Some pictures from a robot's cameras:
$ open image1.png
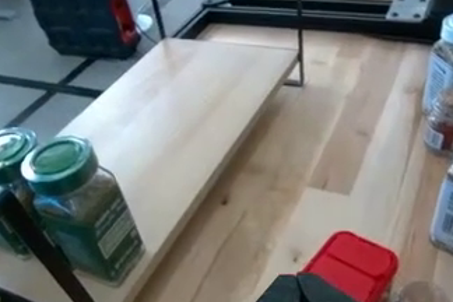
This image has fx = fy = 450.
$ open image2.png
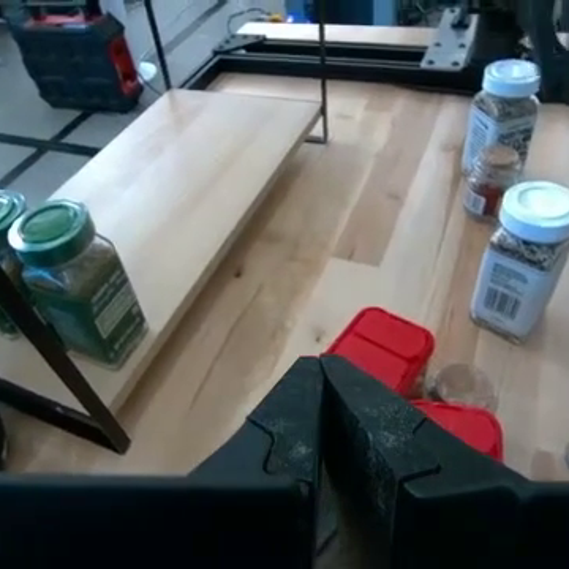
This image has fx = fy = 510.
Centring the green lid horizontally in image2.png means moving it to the right.
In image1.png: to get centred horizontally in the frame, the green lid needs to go right.
